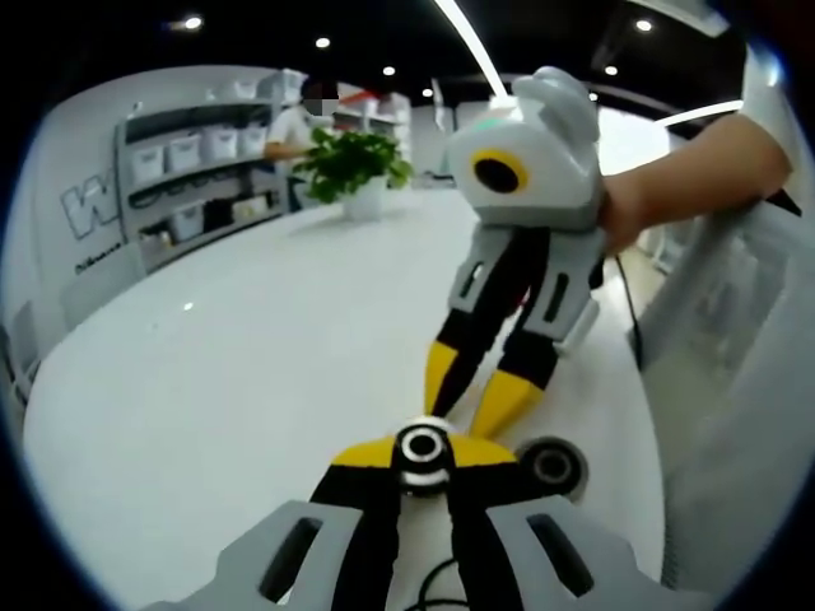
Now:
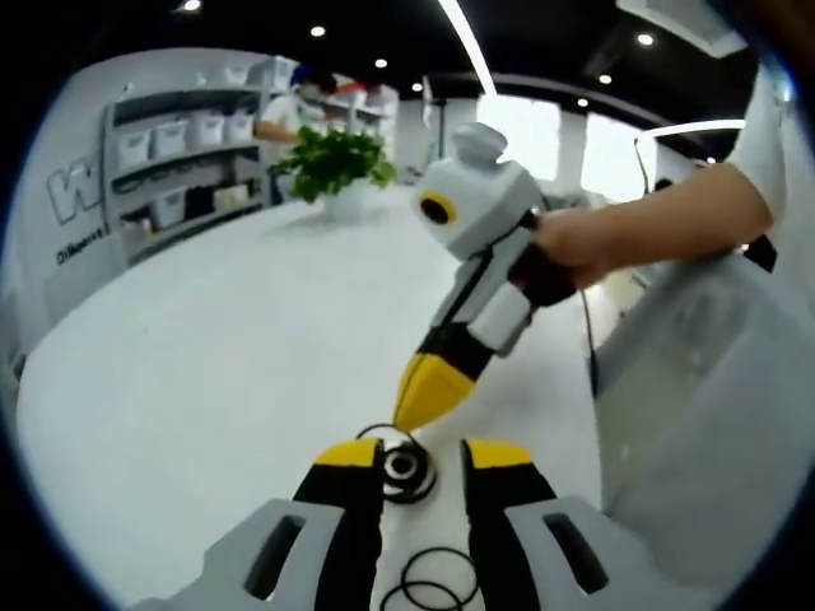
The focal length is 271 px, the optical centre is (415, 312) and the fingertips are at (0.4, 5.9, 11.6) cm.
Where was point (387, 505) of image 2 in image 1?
[406, 506]
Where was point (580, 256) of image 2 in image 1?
[614, 219]
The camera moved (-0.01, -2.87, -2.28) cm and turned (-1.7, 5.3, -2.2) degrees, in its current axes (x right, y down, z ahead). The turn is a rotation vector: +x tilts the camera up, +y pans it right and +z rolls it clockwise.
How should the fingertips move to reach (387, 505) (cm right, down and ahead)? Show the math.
Same point in image 1: (406, 506)
Lens distortion: too large to triangulate
Estimated depth ≈ 13.7 cm
Right of the camera ≈ -1.8 cm
Down from the camera ≈ 12.1 cm
Offset = (right, down, depth) - fingertips = (-1.8, 12.1, 13.7) - (0.4, 5.9, 11.6) = (-2.2, 6.2, 2.1) cm
Between the fingers? no
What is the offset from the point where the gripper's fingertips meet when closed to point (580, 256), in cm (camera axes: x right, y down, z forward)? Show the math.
Same point in image 1: (614, 219)
Lens distortion: too large to triangulate
Estimated depth ≈ 15.9 cm
Right of the camera ≈ 11.3 cm
Down from the camera ≈ -3.8 cm
Offset = (right, down, depth) - fingertips = (11.3, -3.8, 15.9) - (0.4, 5.9, 11.6) = (10.9, -9.7, 4.3) cm
Between the fingers? no
